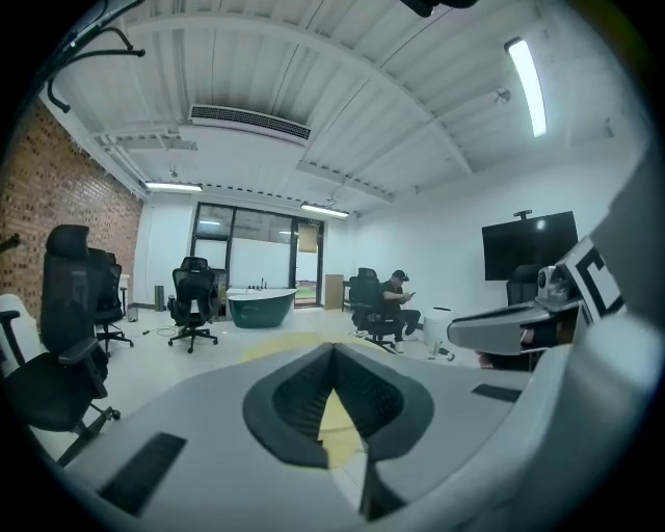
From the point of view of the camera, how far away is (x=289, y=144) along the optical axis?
3.054m

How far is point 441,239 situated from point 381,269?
111.31 inches

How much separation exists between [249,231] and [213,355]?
18.407 feet

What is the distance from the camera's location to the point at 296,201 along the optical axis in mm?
7273

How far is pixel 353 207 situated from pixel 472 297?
634.7 cm

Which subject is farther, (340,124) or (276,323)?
(276,323)

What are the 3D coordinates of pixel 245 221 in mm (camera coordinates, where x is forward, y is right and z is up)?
(6781, -4065, 1844)

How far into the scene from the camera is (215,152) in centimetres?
302.7

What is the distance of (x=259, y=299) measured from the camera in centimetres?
450.0

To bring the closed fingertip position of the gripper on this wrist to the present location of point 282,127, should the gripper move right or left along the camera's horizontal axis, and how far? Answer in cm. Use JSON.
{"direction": "left", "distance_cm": 102.6}

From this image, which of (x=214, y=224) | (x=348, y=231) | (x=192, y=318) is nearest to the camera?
(x=192, y=318)

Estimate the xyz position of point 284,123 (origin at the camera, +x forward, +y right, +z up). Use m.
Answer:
(2.524, -0.971, 2.812)

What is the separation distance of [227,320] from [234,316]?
0.715m

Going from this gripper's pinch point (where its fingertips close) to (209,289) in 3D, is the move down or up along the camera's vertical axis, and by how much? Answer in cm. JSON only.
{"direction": "down", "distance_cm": 59.3}

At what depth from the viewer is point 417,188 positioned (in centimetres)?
540.8

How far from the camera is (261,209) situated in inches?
276.81

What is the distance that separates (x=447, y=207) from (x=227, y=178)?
26.292ft

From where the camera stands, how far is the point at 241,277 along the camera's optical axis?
6.567m

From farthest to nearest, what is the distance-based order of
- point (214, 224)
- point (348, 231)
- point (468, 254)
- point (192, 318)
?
point (348, 231) > point (214, 224) > point (468, 254) > point (192, 318)

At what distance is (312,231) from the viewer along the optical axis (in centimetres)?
829.5

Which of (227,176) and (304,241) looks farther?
(304,241)

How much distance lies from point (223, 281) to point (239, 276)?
71.5 centimetres

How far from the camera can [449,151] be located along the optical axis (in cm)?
323.5

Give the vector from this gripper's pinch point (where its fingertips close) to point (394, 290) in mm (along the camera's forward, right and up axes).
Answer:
(3581, 1531, -678)

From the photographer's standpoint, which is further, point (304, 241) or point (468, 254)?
point (304, 241)

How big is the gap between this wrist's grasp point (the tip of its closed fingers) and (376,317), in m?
3.556

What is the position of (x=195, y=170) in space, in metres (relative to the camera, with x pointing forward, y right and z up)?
(4.115, -4.871, 3.228)
